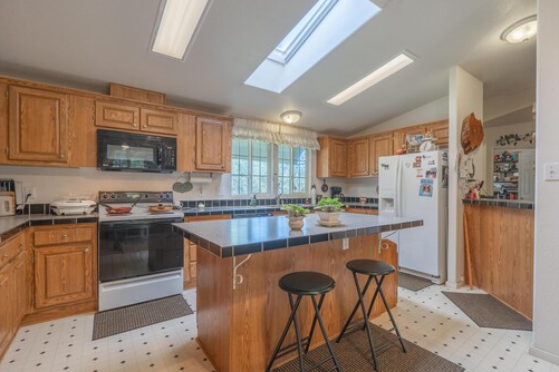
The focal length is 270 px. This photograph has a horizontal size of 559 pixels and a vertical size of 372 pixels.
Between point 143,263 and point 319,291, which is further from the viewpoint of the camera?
point 143,263

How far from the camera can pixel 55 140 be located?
2.74 meters

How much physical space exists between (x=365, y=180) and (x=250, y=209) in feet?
8.45

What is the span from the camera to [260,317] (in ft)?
5.53

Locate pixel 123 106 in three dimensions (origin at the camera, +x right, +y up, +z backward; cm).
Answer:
(-171, 87, -306)

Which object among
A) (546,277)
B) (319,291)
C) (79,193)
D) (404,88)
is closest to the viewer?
(319,291)

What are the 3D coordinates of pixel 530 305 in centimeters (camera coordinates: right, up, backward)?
(233, -111, -233)

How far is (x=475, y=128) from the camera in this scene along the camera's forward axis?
10.6 ft

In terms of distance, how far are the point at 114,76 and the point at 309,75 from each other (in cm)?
213

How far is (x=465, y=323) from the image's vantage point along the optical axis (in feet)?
7.41

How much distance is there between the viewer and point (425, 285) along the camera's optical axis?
3.17m

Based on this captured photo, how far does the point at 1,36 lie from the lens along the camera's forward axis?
89.0 inches

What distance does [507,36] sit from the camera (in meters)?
2.66

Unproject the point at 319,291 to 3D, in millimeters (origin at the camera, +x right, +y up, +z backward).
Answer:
(223, -574, -1419)

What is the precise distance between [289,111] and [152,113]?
161 cm

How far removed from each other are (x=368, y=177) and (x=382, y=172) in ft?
3.47

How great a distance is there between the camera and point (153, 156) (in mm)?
3203

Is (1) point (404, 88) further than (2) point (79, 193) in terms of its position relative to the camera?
Yes

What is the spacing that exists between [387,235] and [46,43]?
11.8 ft

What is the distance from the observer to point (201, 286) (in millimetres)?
2025

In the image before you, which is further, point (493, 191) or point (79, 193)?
point (493, 191)

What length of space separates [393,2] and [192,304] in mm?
3339

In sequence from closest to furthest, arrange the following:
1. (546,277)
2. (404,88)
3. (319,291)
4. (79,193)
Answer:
1. (319,291)
2. (546,277)
3. (79,193)
4. (404,88)
